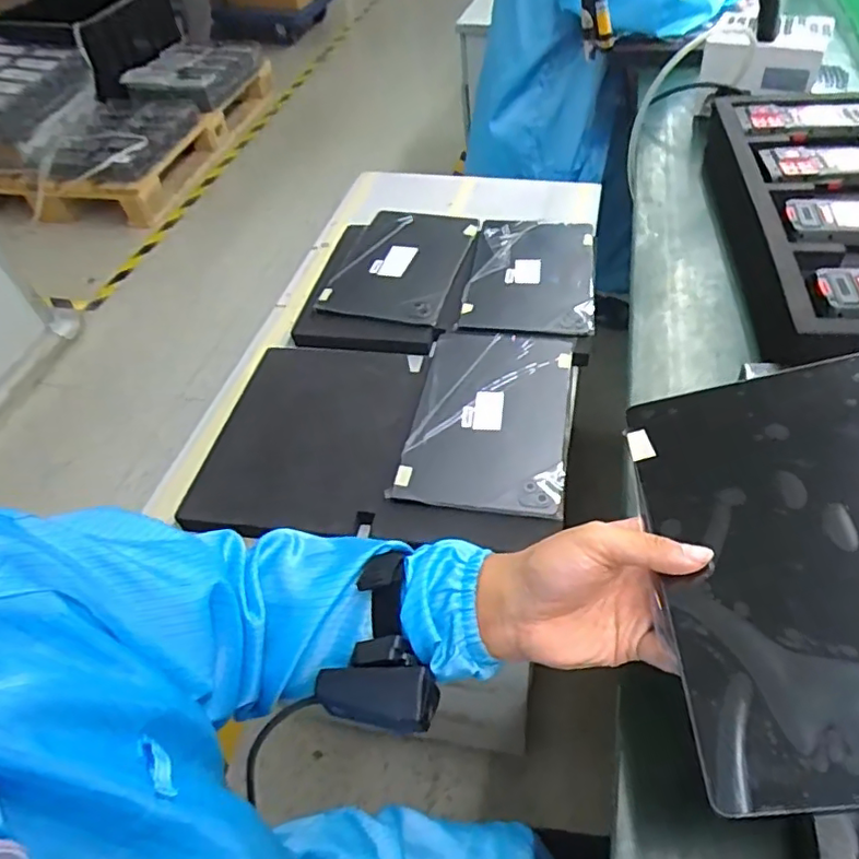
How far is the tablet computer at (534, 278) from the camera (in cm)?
83.9
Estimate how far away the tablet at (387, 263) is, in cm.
86.5
